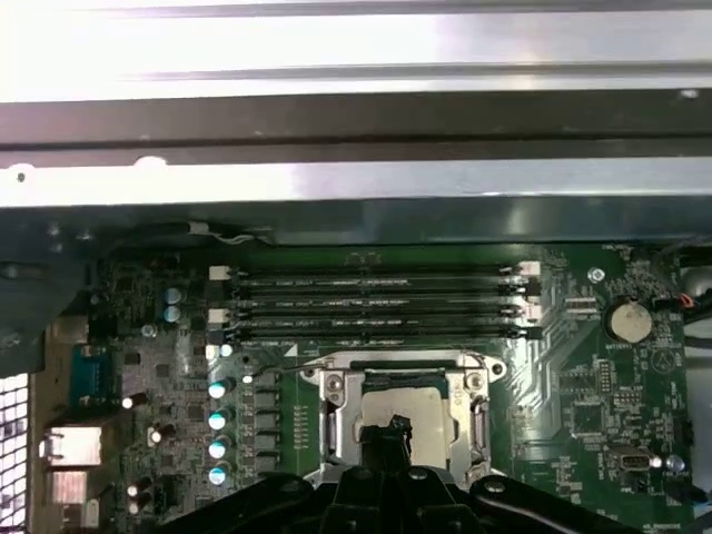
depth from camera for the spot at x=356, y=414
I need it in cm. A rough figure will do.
That's 21 cm.
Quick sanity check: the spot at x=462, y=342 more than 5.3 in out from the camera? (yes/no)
yes
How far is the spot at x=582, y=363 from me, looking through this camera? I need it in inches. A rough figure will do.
That's 9 in.
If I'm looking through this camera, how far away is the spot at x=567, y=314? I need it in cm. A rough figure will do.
22 cm or so.
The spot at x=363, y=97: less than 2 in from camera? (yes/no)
no
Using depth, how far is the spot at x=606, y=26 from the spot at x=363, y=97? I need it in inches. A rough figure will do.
They're about 10 in apart.
